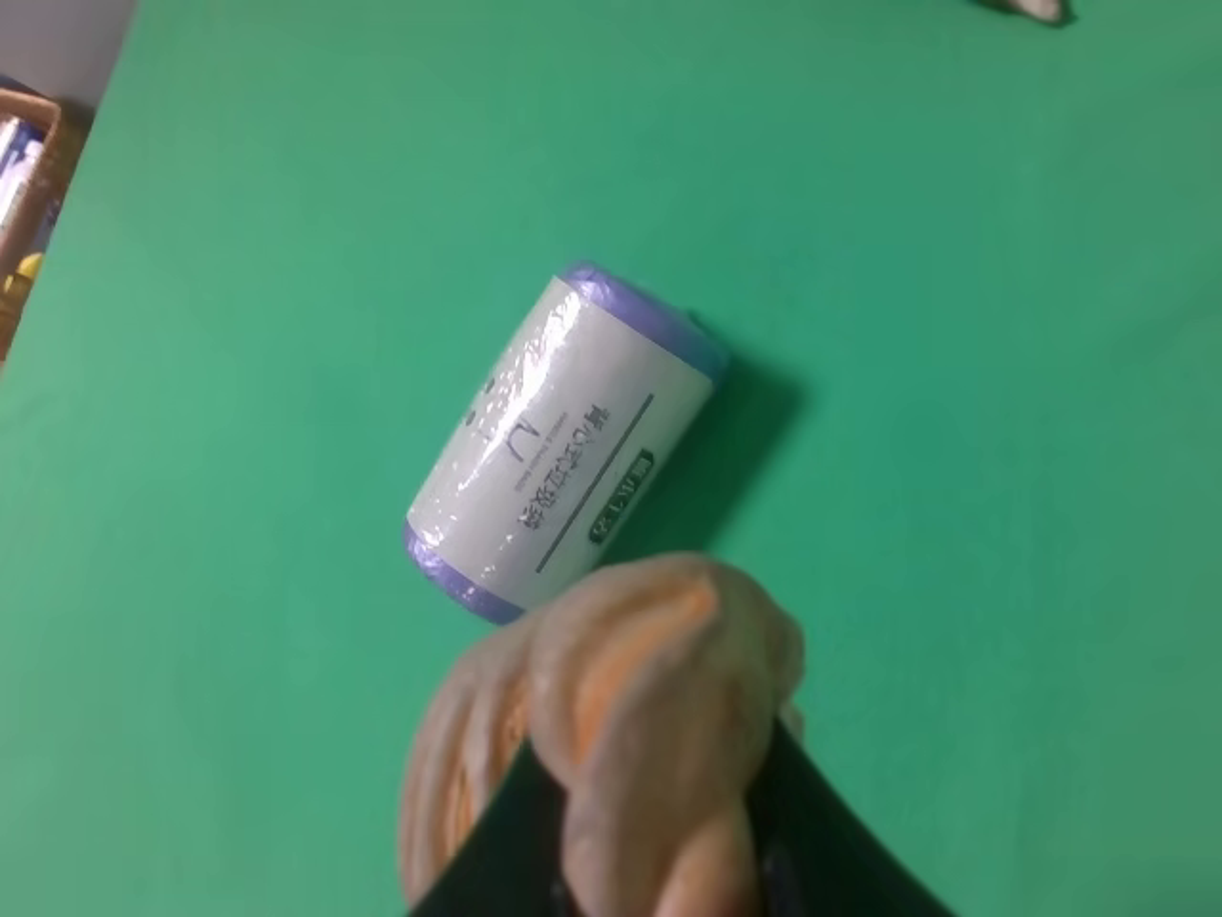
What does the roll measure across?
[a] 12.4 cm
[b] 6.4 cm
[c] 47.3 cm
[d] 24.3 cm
b

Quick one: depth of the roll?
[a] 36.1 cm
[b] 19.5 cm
a

